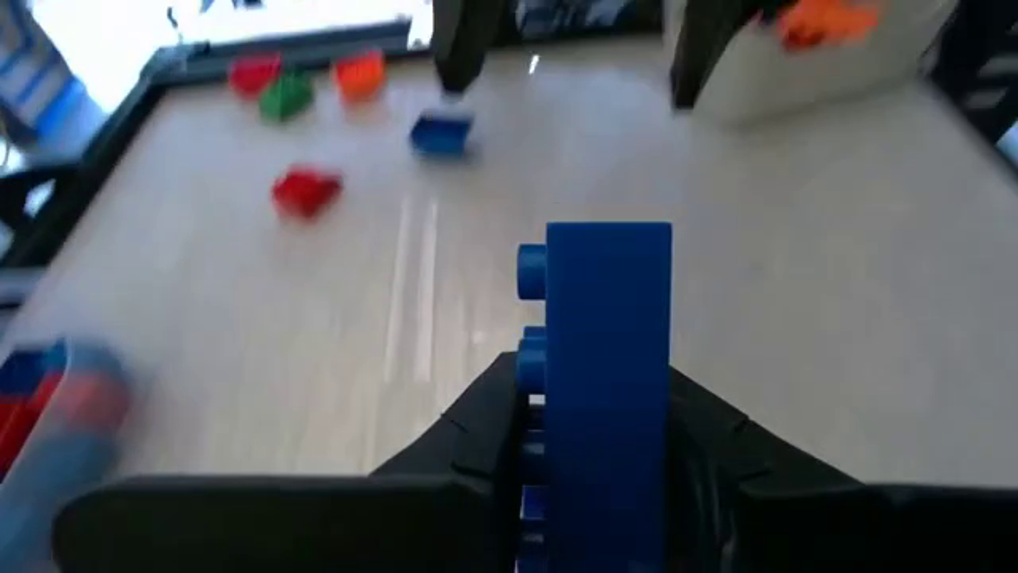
Considering only the image's vertical axis, the way the orange block @ (358,72) lies from the blue block @ (606,284) is up.
Carrying the blue block @ (606,284) to the orange block @ (358,72) means a horizontal move to the left in the frame.
the depth move for the orange block @ (358,72) to reach the blue block @ (606,284), relative to the camera, is closer
